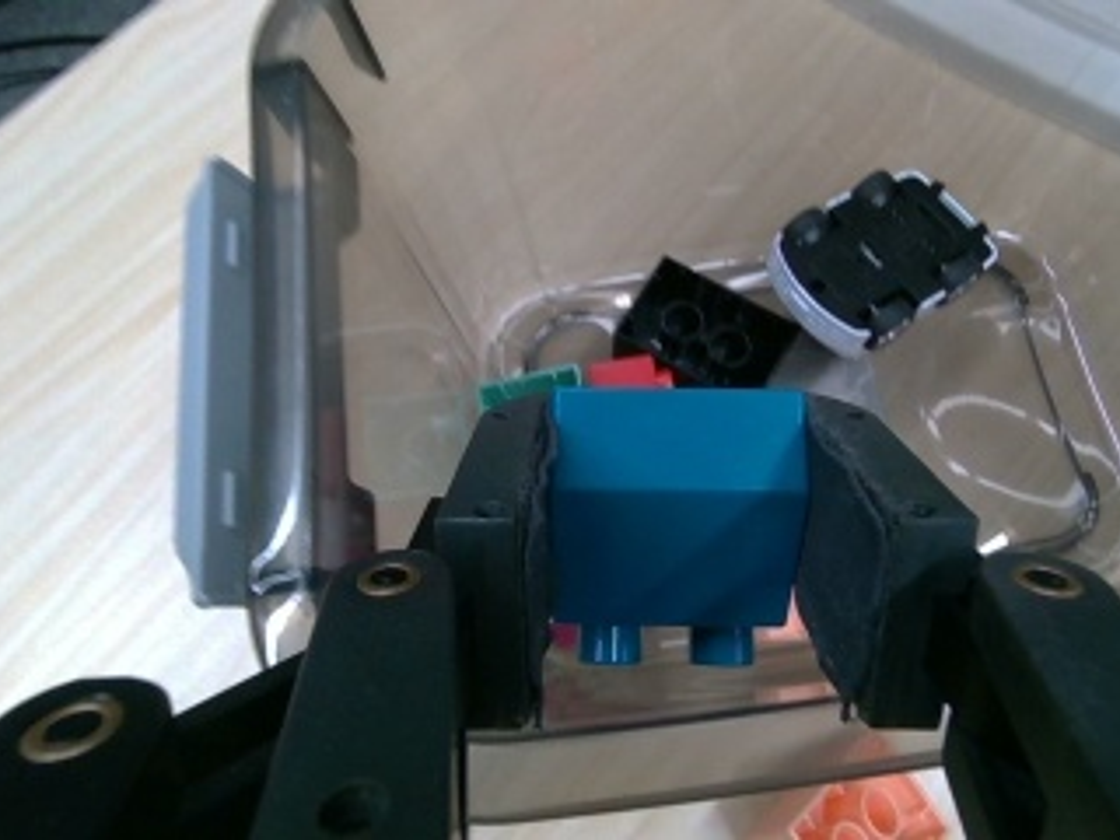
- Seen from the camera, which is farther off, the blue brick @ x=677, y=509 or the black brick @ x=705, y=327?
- The black brick
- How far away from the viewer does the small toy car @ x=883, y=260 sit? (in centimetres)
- 21.4 centimetres
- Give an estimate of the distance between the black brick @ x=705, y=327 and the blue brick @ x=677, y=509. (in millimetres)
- 143 millimetres
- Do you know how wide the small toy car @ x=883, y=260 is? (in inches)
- 1.6 inches
